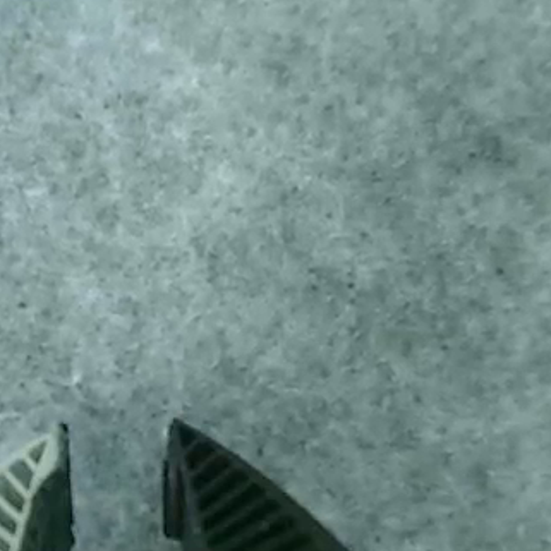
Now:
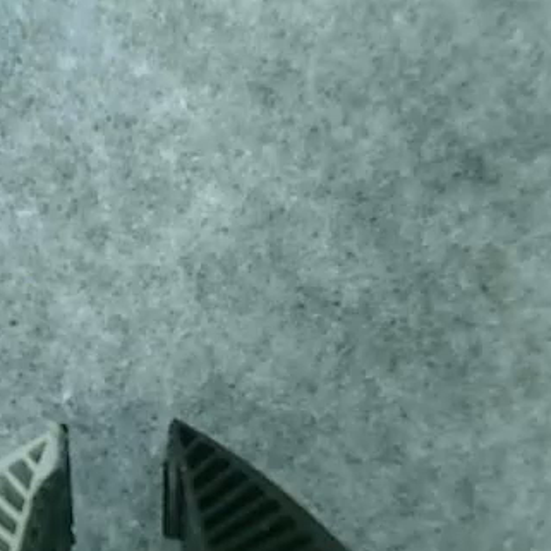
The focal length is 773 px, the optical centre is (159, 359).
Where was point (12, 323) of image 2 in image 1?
[21, 305]
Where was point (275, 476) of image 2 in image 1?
[287, 462]
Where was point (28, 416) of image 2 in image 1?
[37, 399]
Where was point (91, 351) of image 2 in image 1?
[101, 333]
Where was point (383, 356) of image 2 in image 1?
[396, 339]
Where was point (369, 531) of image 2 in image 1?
[382, 516]
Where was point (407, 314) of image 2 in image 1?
[421, 297]
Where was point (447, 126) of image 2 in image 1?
[464, 105]
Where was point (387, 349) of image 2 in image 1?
[400, 332]
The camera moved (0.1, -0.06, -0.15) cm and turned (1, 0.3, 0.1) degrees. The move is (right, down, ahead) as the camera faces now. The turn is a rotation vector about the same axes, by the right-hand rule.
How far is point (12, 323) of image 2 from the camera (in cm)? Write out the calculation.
In image 1: (21, 305)
Lens distortion: small
Corrected for the turn = (21, 305) rotated by (-1, -0.3, -0.1) degrees = (17, 319)
Disparity in x = 17 - 12 = 5 px, too small to triangulate
Depth by eye ≈ 12.4 cm
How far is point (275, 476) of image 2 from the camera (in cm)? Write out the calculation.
In image 1: (287, 462)
Lens distortion: small
Corrected for the turn = (287, 462) rotated by (-1, -0.3, -0.1) degrees = (283, 475)
Disparity in x = 283 - 275 = 8 px, too small to triangulate
Depth by eye ≈ 13.1 cm
